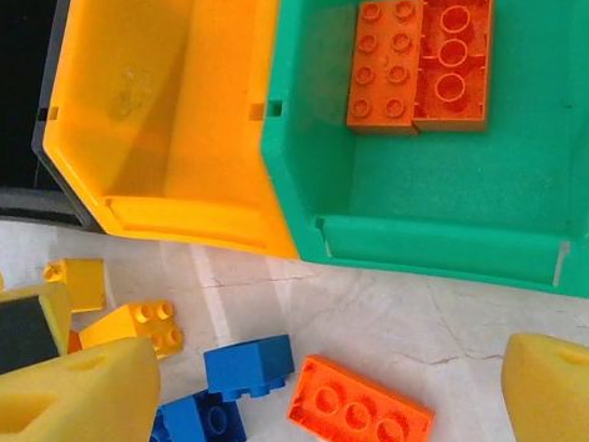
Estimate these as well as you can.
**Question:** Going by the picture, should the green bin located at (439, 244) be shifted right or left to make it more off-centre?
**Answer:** right

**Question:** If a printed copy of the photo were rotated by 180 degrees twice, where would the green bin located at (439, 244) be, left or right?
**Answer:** right

